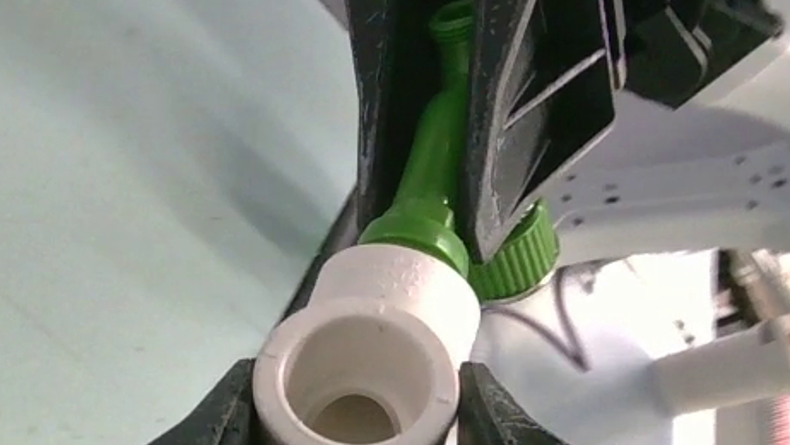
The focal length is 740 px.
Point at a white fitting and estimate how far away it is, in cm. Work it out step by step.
Location: (358, 384)
Opposite edges: (259, 357), (452, 421)
Size in the image = √((452 - 259)² + (421 - 357)²) = 203 px
True size ≈ 3.4 cm
Depth = focal length × true size / size in the image = 740 × 3.4 / 203 = 12.4 cm
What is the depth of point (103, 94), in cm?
49.4
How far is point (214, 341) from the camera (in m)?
0.49
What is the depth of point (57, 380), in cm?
41.0
